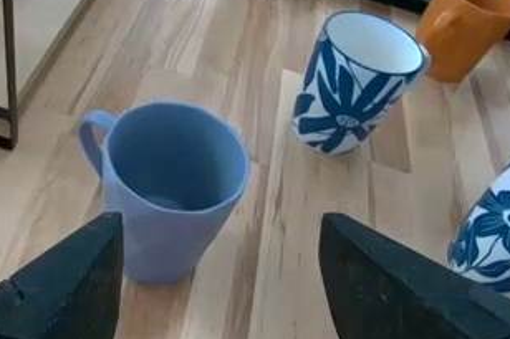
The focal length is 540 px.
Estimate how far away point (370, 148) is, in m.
0.510
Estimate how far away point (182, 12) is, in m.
0.602
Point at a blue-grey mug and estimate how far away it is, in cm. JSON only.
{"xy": [174, 189], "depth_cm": 39.3}
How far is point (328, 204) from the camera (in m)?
0.449
